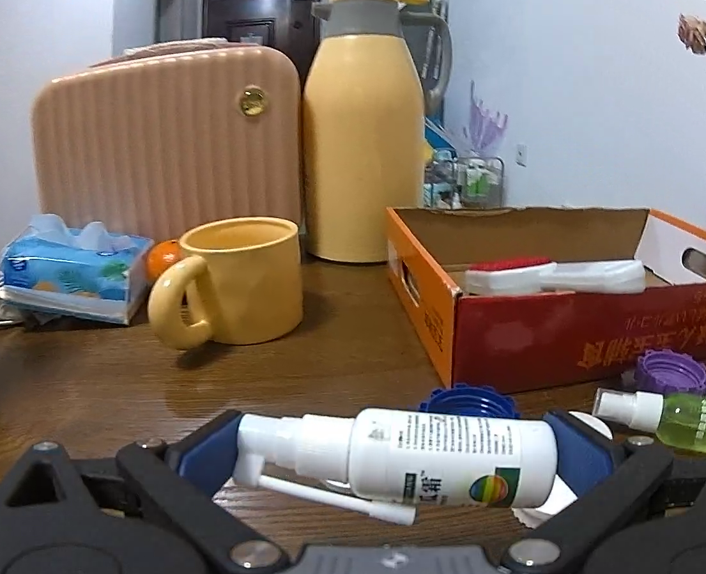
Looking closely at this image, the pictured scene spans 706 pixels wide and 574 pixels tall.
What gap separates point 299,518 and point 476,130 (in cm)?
247.0

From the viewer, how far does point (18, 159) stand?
90.05 inches

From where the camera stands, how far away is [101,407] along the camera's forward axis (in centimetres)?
28.3

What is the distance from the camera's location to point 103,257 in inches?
14.94

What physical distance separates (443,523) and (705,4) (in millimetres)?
1230

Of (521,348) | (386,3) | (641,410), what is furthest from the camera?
(386,3)

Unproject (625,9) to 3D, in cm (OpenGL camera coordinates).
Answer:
(77.5, 82.7, -105.9)

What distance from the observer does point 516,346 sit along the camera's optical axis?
0.27m

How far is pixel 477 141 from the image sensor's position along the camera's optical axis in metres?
2.39

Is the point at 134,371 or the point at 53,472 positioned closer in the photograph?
the point at 53,472

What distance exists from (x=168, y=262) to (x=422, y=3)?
0.40m

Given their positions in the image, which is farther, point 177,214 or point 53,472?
point 177,214

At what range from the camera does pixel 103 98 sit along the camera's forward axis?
16.65 inches

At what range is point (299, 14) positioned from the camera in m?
4.18

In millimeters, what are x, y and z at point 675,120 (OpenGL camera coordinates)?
(810, 437, -965)

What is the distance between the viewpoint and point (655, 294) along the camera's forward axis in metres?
0.27

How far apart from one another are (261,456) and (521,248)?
1.401 feet

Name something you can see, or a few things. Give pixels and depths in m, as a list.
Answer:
- yellow mug (240, 291): 0.344 m
- red cardboard box (604, 342): 0.280 m
- tissue pack (74, 268): 0.365 m
- white spray bottle (432, 457): 0.123 m
- yellow thermos (365, 128): 0.481 m
- pink case (163, 147): 0.454 m
